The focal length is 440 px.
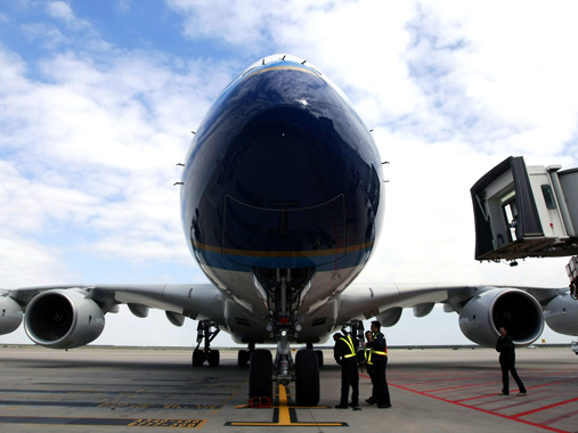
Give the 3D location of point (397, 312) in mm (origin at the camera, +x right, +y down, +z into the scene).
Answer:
(3805, 3386, 15638)

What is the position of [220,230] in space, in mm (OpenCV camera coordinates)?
(-867, 179, 5605)

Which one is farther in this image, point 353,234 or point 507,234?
point 507,234

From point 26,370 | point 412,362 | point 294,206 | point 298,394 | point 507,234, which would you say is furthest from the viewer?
point 412,362

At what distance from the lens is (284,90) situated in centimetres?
504

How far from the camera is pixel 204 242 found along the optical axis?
5.96 metres

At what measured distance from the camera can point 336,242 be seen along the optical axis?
5.79m

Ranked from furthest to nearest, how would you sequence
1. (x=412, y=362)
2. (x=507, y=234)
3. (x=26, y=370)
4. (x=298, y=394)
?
1. (x=412, y=362)
2. (x=26, y=370)
3. (x=507, y=234)
4. (x=298, y=394)

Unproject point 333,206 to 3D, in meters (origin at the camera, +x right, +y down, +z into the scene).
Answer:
(0.53, -0.12, 5.31)

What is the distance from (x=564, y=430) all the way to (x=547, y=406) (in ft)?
6.33

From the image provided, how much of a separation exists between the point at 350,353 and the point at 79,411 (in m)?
3.74

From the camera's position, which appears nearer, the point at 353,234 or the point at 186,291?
the point at 353,234

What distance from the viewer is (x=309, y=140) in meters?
4.87

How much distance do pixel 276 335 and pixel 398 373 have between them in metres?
7.31

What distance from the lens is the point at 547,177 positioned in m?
8.11

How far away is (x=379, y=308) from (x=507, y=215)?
5.25 m

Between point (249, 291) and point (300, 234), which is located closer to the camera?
point (300, 234)

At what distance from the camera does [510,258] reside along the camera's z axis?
30.5 ft

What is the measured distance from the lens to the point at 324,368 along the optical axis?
14653 mm

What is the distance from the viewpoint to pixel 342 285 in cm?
713

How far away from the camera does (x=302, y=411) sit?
576 cm

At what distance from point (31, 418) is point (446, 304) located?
41.6ft

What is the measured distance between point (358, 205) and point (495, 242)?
188 inches
